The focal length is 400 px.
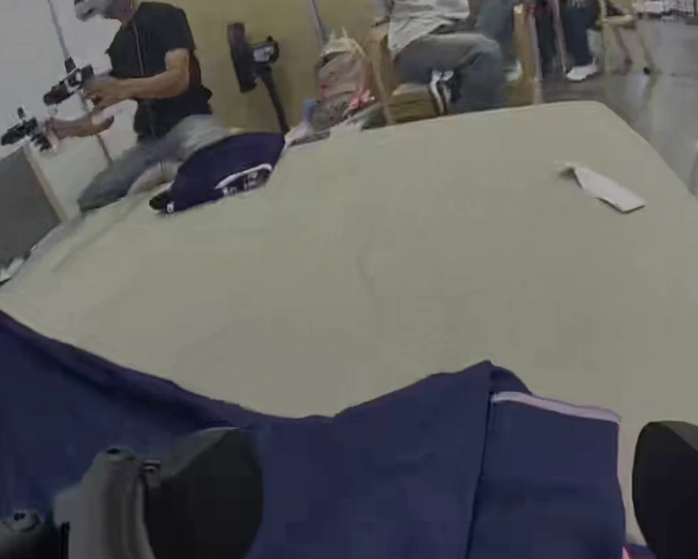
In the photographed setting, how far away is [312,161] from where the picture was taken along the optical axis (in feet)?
2.85

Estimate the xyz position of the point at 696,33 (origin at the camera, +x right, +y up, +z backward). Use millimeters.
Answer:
(4278, 3190, -3054)

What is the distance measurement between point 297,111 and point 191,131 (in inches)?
30.58

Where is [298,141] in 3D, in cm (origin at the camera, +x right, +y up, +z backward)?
(-22.0, 55.4, -157.3)

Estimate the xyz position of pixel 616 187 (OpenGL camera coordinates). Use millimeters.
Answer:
(349, 120, -434)

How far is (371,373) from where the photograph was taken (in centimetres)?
34.8

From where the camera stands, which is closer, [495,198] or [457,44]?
[495,198]

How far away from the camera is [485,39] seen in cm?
99.7

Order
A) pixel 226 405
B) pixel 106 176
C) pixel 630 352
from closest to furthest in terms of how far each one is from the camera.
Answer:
pixel 630 352, pixel 226 405, pixel 106 176

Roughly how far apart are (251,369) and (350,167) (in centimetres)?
47.8

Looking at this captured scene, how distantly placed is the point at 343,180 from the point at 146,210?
2.181ft

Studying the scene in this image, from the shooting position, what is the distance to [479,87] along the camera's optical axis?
106.3 cm

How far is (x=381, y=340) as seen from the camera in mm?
375

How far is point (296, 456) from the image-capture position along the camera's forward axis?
290 mm

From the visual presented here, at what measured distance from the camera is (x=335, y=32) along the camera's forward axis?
1681 mm

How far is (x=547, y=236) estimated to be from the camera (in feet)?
1.34

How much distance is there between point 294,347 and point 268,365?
0.03m

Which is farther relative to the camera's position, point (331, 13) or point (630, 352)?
point (331, 13)

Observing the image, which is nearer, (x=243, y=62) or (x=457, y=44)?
(x=457, y=44)

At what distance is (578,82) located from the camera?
2.29m

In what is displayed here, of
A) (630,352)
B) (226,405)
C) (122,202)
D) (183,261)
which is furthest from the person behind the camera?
(122,202)

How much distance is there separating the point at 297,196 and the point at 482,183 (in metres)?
0.34

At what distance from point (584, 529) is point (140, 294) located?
67.6 centimetres
